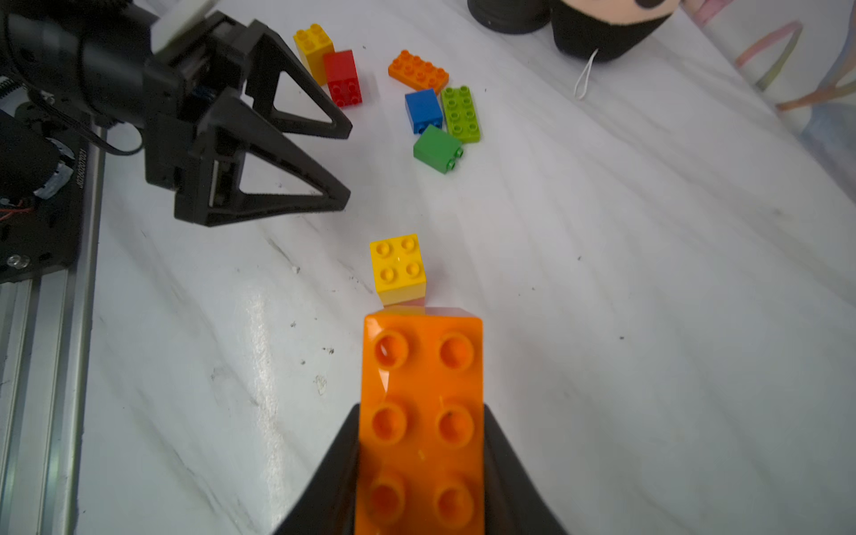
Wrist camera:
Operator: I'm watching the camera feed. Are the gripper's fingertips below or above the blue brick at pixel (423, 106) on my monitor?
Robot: below
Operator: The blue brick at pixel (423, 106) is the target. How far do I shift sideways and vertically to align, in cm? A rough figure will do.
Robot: 0 right, 8 up
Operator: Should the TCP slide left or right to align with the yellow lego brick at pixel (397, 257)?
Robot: left
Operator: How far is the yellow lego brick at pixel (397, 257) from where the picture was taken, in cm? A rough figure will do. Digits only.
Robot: 19
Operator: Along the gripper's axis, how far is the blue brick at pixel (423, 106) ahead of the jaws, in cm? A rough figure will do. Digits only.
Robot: 28
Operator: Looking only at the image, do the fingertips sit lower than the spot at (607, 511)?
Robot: no
